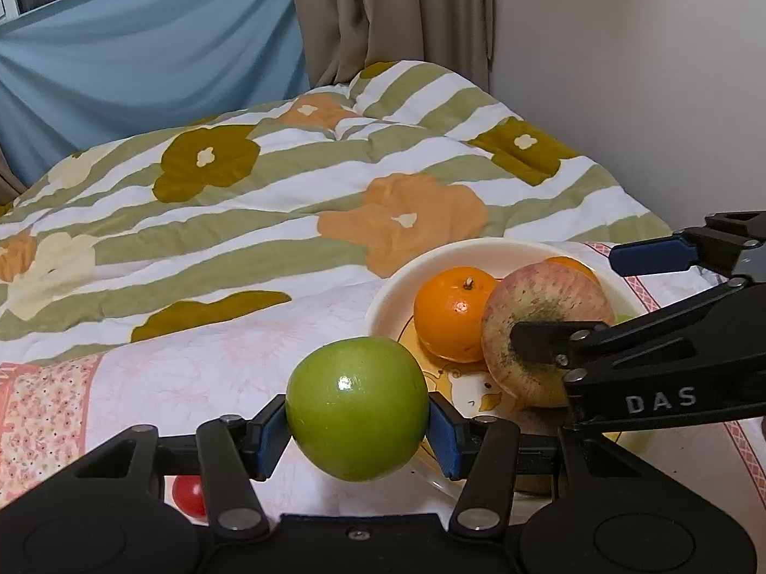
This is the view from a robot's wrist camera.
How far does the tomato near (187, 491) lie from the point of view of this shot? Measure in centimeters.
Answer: ~18.9cm
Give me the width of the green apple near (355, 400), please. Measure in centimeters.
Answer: ~4.6cm
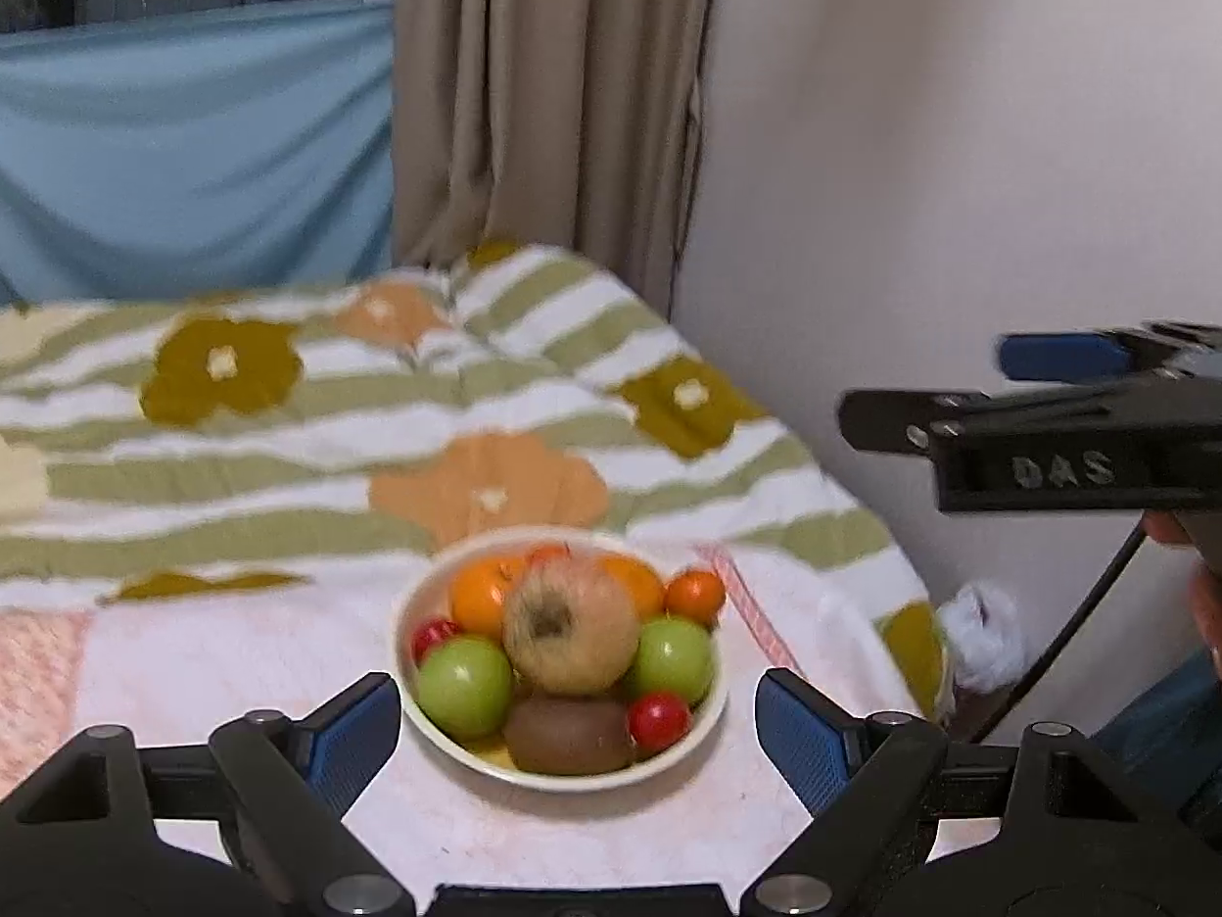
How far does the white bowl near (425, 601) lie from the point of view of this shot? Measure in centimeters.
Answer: ~43.9cm
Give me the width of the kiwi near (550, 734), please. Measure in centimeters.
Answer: ~4.0cm
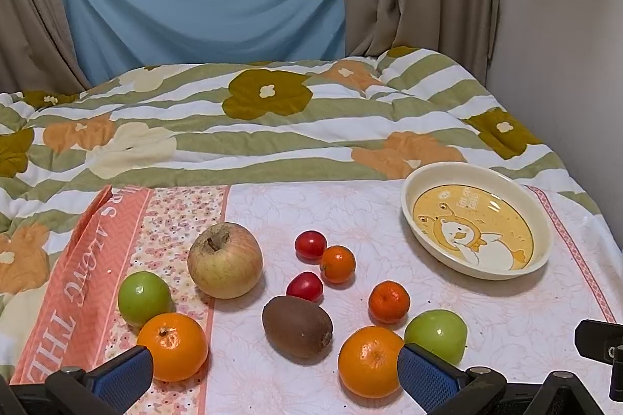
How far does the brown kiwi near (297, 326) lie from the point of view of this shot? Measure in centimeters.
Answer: ~31.2cm
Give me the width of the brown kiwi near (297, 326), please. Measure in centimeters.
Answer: ~6.1cm
